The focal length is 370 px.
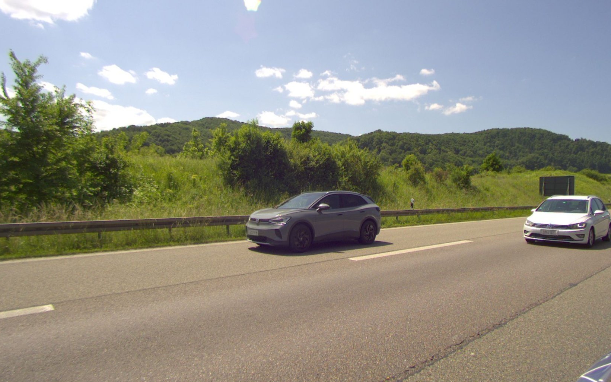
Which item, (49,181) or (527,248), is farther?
(49,181)

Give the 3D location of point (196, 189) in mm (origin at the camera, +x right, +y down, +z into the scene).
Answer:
(-5385, -78, 18029)

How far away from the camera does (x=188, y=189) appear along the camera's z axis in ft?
59.0

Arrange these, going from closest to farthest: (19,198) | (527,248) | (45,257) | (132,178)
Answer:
1. (45,257)
2. (527,248)
3. (19,198)
4. (132,178)

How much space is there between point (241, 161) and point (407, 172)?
51.4 ft

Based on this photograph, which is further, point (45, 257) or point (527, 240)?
point (527, 240)

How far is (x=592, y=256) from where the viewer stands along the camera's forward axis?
9.28m

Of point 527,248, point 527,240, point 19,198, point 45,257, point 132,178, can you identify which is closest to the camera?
point 45,257

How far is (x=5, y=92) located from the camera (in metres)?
13.5

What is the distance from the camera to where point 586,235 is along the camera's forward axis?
11.1 meters

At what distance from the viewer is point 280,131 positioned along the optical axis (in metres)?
21.5

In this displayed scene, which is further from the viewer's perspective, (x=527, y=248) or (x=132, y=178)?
(x=132, y=178)

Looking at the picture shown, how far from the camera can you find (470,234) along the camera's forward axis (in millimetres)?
14165

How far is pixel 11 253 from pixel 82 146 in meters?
7.29

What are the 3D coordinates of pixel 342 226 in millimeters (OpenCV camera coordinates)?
(1073, 970, 10669)

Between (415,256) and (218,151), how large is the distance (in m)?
13.4

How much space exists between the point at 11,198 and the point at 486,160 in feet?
270

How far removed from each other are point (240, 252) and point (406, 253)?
4.29 m

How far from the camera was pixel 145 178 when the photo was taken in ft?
58.1

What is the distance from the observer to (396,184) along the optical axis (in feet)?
91.6

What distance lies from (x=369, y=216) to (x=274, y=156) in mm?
10761

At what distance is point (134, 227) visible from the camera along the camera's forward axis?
34.4 feet

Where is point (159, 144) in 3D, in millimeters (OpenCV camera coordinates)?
(-10546, -3205, 26388)
